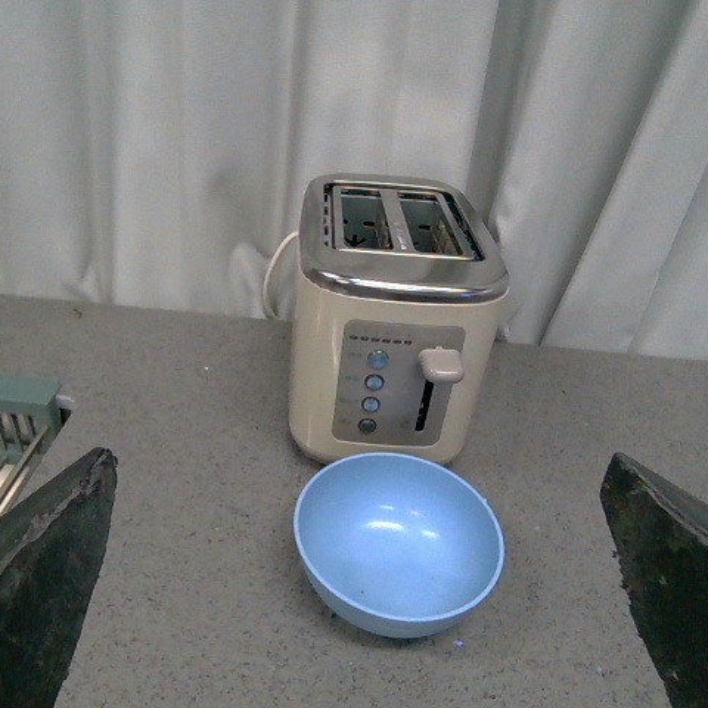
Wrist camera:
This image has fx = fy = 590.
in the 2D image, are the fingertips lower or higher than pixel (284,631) higher
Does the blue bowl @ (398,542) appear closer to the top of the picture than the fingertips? no
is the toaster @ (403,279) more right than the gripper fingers yes
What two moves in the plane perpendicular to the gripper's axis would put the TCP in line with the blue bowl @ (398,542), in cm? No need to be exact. right 6 cm, down 27 cm
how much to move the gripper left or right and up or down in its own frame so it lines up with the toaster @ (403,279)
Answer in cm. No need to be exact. right 6 cm, down 8 cm
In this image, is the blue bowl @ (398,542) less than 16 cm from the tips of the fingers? no
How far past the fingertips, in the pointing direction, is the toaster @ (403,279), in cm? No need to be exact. around 29 cm
